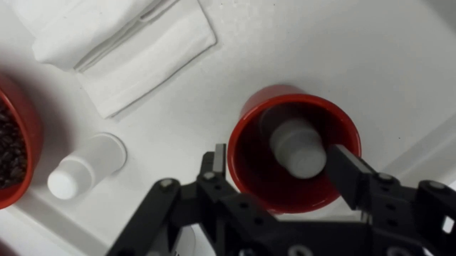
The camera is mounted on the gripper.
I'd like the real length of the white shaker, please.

0.079 m

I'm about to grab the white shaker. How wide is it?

0.036 m

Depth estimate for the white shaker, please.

0.230 m

